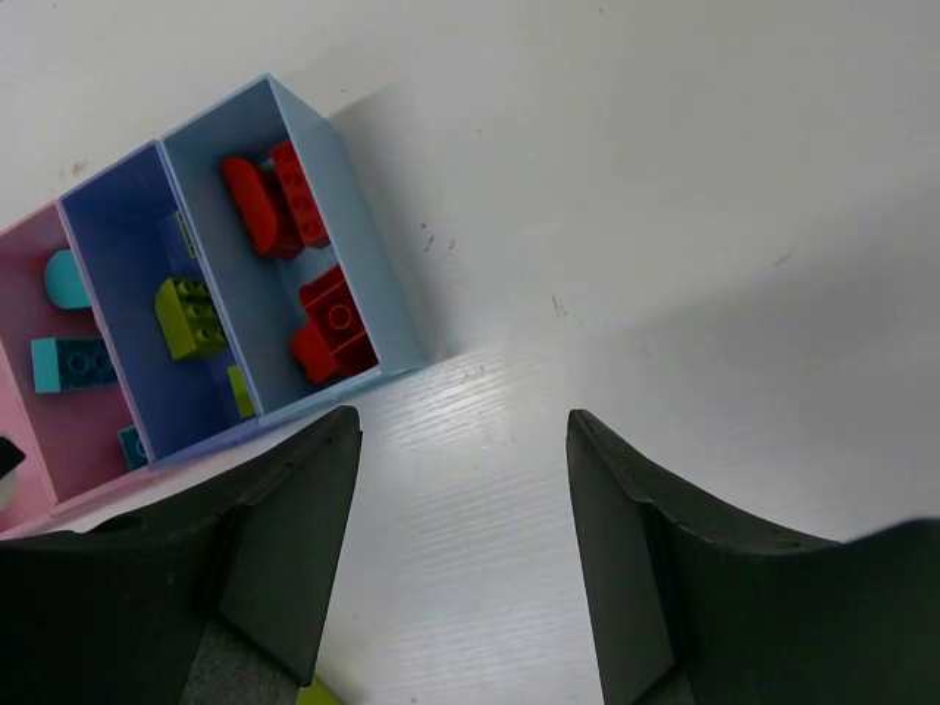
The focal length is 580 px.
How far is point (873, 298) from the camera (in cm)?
29.4
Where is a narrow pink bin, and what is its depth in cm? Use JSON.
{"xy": [66, 432], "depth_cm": 35.1}
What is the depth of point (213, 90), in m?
0.382
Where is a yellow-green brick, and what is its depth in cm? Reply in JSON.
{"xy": [187, 316], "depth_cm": 35.1}
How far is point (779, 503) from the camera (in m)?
0.305
